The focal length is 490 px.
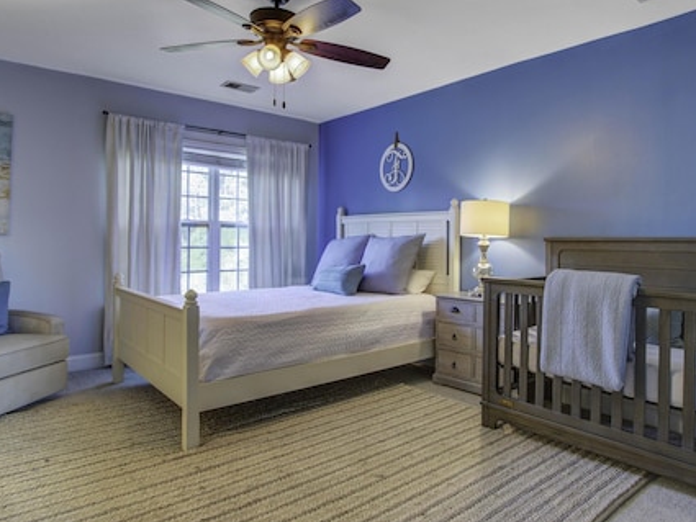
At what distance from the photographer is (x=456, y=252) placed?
397 centimetres

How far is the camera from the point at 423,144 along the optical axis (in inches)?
170

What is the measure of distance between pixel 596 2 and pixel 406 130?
214cm

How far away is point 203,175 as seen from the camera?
487cm

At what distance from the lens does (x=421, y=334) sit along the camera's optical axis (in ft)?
12.1

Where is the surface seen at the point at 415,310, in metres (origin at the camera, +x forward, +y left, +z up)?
(3.63, -0.51, -0.36)

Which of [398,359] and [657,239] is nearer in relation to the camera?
[657,239]

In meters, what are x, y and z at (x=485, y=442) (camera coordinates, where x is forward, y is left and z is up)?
(2.60, -0.75, -0.97)

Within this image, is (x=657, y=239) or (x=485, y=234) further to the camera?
(x=485, y=234)

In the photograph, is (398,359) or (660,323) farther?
(398,359)

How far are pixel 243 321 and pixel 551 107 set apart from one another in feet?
8.25

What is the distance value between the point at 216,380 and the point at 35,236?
235 centimetres

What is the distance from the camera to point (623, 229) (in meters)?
2.92

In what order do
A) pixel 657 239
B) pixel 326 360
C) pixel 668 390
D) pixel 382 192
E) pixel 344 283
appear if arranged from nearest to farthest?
pixel 668 390 < pixel 657 239 < pixel 326 360 < pixel 344 283 < pixel 382 192

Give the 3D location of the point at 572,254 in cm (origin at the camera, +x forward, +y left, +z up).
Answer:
(312, -150, 4)

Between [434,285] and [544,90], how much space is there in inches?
69.5

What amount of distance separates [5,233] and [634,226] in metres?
4.47

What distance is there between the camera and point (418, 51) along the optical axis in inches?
132

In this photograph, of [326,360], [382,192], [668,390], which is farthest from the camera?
[382,192]

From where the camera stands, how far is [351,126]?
5.13 meters

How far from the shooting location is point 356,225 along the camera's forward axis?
502 centimetres

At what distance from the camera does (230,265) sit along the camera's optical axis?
5000 mm

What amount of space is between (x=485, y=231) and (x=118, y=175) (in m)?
3.07
